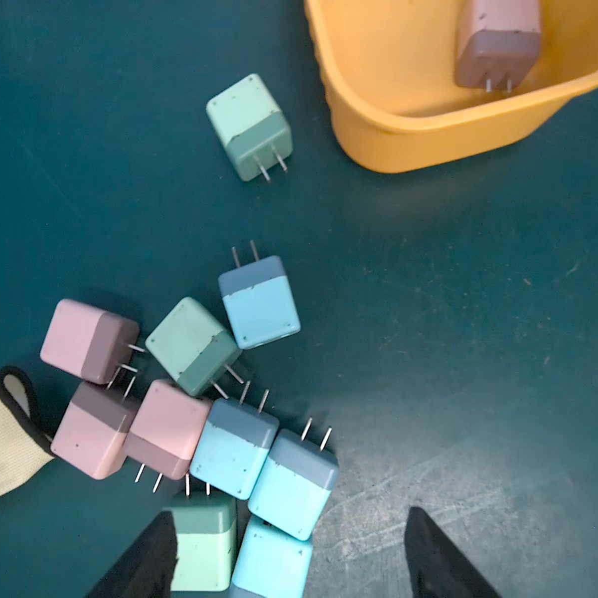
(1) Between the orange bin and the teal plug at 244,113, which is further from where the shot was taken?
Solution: The teal plug
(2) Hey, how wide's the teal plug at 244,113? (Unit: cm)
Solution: Approx. 4.2 centimetres
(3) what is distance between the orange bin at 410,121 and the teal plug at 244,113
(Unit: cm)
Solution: Approx. 10.6 centimetres
